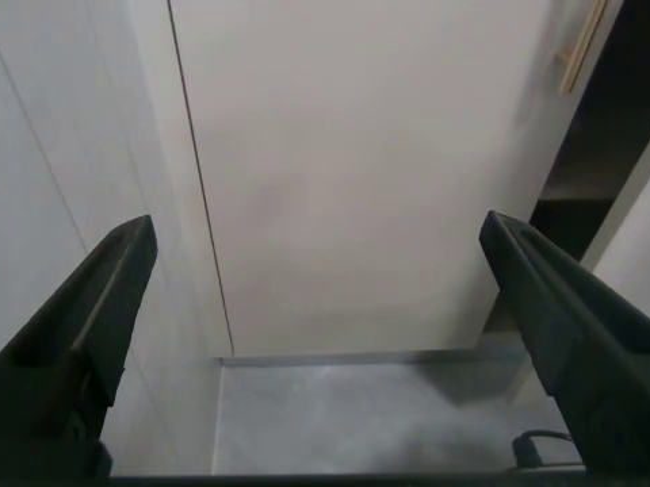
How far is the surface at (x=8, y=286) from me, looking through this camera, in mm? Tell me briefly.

The surface at (x=8, y=286) sits 180 mm from the camera.

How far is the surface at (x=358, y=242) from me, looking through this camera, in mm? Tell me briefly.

The surface at (x=358, y=242) sits 560 mm from the camera.

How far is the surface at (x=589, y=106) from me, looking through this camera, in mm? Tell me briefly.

The surface at (x=589, y=106) sits 466 mm from the camera.

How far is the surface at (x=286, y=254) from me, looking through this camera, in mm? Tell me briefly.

The surface at (x=286, y=254) sits 563 mm from the camera.

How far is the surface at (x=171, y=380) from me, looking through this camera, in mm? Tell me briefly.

The surface at (x=171, y=380) sits 450 mm from the camera.

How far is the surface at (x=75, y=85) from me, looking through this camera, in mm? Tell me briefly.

The surface at (x=75, y=85) sits 248 mm from the camera.

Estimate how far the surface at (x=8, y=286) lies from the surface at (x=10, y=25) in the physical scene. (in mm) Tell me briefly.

Taking depth into account, the surface at (x=10, y=25) and the surface at (x=8, y=286) are 119 mm apart.

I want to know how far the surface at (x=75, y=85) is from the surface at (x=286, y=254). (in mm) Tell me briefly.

The Euclidean distance from the surface at (x=75, y=85) to the surface at (x=286, y=254) measures 347 mm.

